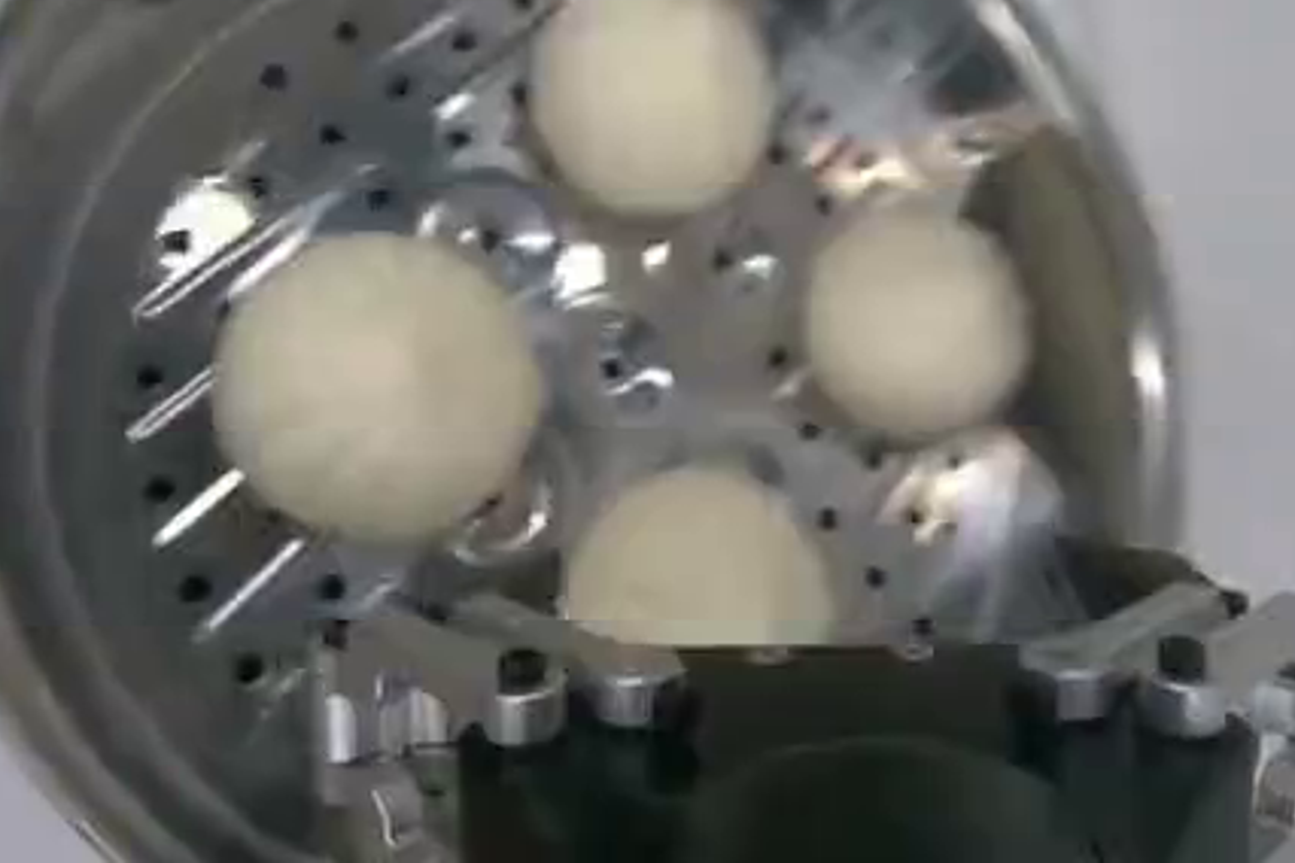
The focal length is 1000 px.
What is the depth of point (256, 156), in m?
0.27
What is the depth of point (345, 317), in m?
0.22
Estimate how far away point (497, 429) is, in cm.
23.3
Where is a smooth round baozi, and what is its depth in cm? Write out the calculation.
Position in the image: (375, 405)
Opposite edges: (257, 487), (499, 289)
Span in pixels = sqrt((499 - 257)**2 + (487 - 289)**2) = 313 px
True span ~ 7.0 cm
Distance = focal length * true span / span in pixels = 1000 * 7.0 / 313 = 22.4 cm
